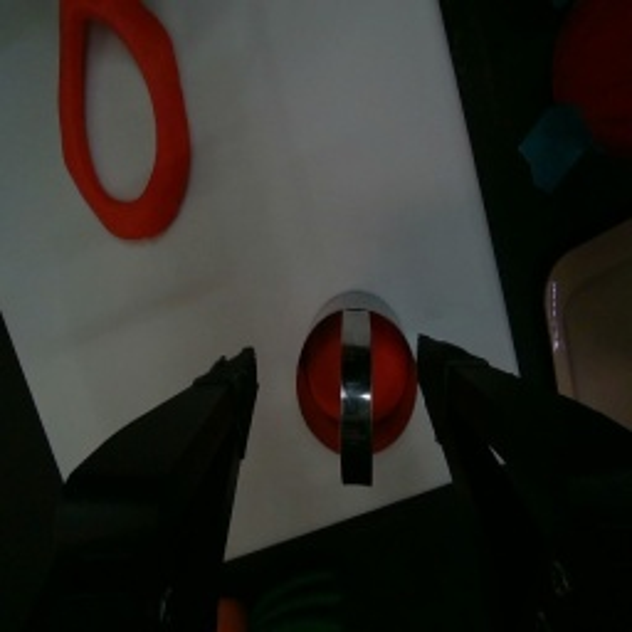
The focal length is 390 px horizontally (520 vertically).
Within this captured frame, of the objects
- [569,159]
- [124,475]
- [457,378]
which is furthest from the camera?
[569,159]

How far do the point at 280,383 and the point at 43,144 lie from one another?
0.16m

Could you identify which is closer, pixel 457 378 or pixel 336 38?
pixel 457 378

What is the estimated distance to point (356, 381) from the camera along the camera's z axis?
0.14m

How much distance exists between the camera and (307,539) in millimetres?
212

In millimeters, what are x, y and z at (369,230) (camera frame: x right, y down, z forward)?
(27, -31, 188)

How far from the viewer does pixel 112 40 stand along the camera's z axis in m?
0.19

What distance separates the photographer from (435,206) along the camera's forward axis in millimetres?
183

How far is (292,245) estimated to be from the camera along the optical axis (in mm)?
194

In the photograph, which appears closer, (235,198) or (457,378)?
(457,378)

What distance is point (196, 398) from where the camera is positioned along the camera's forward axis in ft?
0.34

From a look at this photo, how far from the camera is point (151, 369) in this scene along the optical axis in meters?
0.21

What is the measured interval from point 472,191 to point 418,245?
31mm

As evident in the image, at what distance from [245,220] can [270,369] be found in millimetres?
58

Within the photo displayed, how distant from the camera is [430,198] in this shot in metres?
0.18

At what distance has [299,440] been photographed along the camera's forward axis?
0.674 ft

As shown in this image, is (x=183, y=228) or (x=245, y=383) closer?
(x=245, y=383)

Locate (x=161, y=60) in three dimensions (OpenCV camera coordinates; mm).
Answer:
(-73, -93, 185)

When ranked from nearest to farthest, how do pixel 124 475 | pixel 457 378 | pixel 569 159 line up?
pixel 124 475
pixel 457 378
pixel 569 159

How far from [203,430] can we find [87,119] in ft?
0.56

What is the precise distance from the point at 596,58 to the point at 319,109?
0.360ft

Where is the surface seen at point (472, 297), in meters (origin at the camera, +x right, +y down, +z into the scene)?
(0.077, -0.007, 0.186)

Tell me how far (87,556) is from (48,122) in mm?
198
